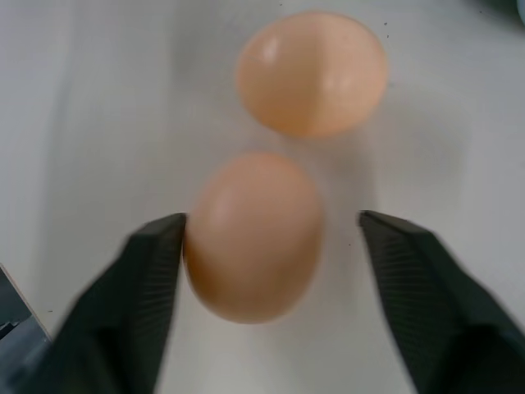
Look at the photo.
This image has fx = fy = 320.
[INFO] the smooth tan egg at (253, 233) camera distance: 8.1 centimetres
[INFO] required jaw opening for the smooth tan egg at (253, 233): 3.8 centimetres
